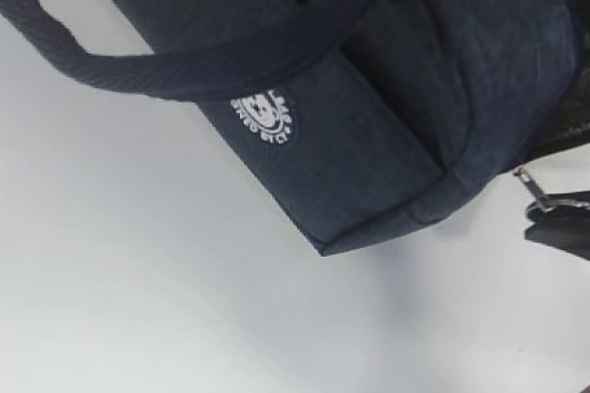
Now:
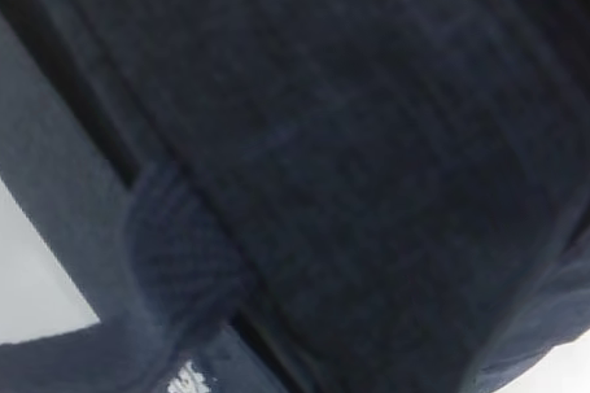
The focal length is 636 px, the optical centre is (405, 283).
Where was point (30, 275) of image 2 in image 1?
out of view
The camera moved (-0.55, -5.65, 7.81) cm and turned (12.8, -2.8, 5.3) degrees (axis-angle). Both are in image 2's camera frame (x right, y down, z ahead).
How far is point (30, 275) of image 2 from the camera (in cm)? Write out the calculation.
Match in image 1: out of view, so can't triangulate
Estimated depth ≈ 23.9 cm
